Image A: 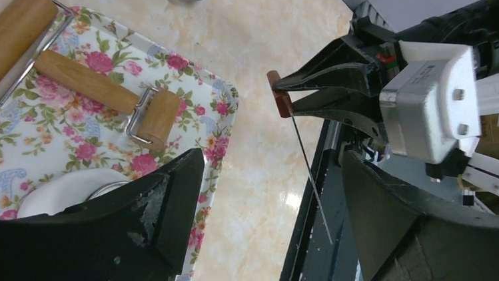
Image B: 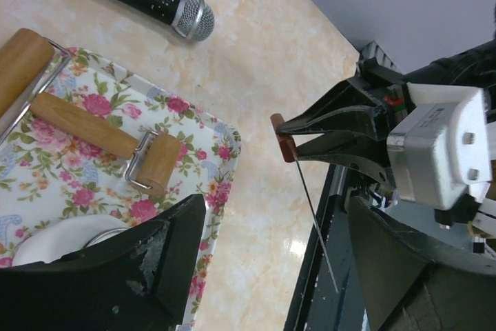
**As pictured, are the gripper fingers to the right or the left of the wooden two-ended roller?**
right

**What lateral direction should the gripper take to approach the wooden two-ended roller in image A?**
left

